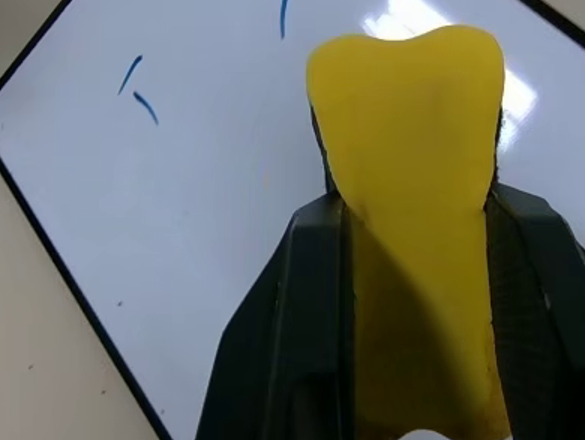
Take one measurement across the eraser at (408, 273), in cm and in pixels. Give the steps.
Physical size ≈ 6.3 cm
Edges: (404, 39), (412, 429)
Apparent size = √((412 - 404)² + (429 - 39)²) = 390 px
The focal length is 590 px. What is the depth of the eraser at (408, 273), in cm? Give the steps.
Distance from the camera = focal length × physical size / apparent size = 590 × 6.3 / 390 = 9.5 cm
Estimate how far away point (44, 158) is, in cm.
26.1
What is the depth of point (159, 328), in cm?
22.9
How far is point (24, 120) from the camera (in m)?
0.268
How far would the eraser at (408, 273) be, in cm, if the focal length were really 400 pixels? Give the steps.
Distance from the camera = focal length × physical size / apparent size = 400 × 6.3 / 390 = 6.5 cm
